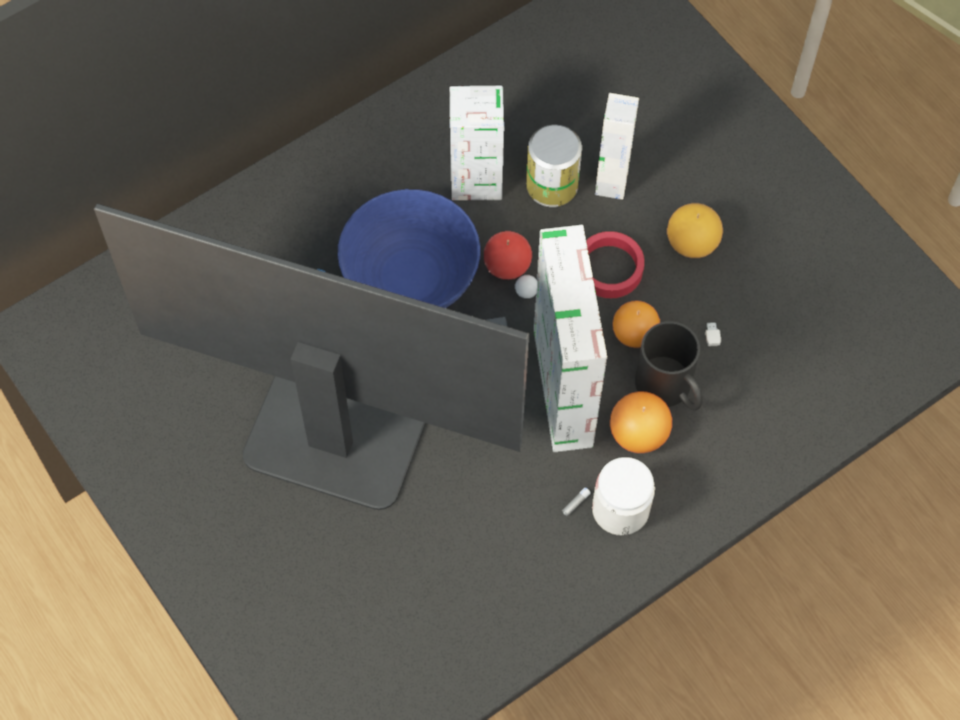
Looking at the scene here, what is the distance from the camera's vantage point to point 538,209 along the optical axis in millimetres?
2609

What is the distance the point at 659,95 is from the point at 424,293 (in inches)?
19.04

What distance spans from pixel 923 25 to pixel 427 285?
1.610 meters

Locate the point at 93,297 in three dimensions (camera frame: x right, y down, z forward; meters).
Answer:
(-0.545, -0.088, 2.543)

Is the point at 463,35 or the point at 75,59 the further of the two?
the point at 463,35

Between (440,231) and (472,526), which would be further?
(440,231)

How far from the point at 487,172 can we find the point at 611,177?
17.8 cm

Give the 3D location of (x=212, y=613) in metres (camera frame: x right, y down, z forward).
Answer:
(-0.348, 0.329, 2.343)

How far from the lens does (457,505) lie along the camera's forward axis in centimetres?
240.9

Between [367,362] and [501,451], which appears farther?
[501,451]

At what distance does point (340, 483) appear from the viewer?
241.2cm

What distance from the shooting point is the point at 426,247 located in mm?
2573

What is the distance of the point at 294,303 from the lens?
2110mm

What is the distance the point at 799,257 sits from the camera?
2.576m

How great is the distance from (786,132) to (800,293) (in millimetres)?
269

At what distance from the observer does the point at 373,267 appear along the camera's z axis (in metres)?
2.557

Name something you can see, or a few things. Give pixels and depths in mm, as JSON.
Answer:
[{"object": "monitor", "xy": [324, 357], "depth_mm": 2193}, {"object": "bowl", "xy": [411, 246], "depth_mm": 2574}]

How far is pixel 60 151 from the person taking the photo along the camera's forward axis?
2407mm
